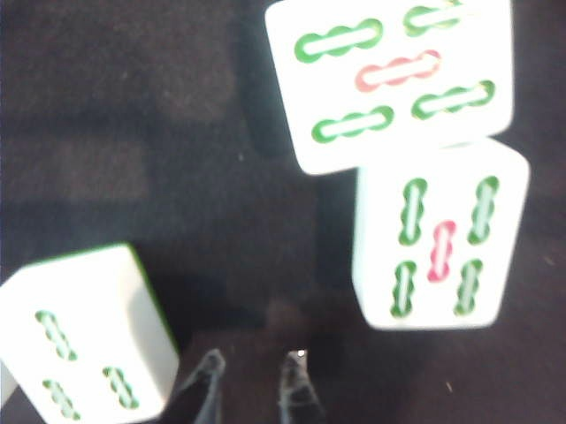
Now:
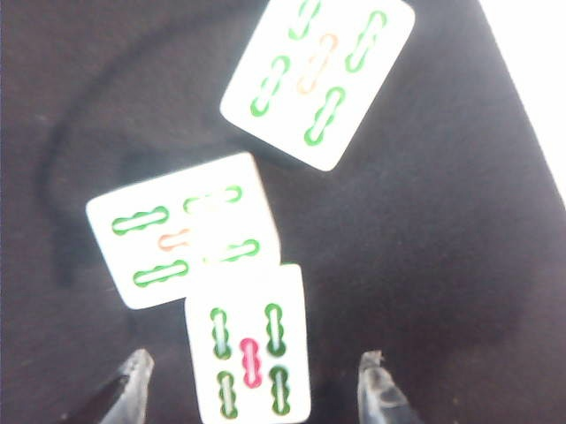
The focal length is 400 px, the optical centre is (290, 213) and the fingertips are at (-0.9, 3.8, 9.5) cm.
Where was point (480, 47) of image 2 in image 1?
out of view
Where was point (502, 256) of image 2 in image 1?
out of view
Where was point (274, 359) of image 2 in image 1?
[472, 247]
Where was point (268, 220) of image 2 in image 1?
[509, 54]
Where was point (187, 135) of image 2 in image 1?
out of view
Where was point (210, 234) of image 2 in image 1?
[432, 69]
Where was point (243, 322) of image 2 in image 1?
[446, 201]
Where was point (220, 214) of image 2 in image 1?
[456, 37]
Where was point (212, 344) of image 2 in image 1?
[399, 228]
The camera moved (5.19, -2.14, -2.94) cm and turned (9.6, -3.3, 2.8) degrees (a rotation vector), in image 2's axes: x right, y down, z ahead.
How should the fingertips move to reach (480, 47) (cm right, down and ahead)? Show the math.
Match in image 1: out of view, so can't triangulate
Estimated depth ≈ 12.0 cm
Right of the camera = (x - centre x) · depth / focal length = (480 - 290) · 12.0 / 400 = 5.7 cm
Down from the camera = (y - centre y) · depth / focal length = (47 - 213) · 12.0 / 400 = -5.0 cm
Offset = (right, down, depth) - fingertips = (5.7, -5.0, 12.0) - (-0.9, 3.8, 9.5) = (6.6, -8.8, 2.5) cm
Would the fingertips close on that exact spot? no
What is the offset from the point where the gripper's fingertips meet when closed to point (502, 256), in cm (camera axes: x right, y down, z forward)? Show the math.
Match in image 1: out of view, so can't triangulate
Estimated depth ≈ 13.3 cm
Right of the camera = (x - centre x) · depth / focal length = (502 - 290) · 13.3 / 400 = 7.0 cm
Down from the camera = (y - centre y) · depth / focal length = (256 - 213) · 13.3 / 400 = 1.4 cm
Offset = (right, down, depth) - fingertips = (7.0, 1.4, 13.3) - (-0.9, 3.8, 9.5) = (7.9, -2.4, 3.8) cm
Would the fingertips close on that exact spot? no
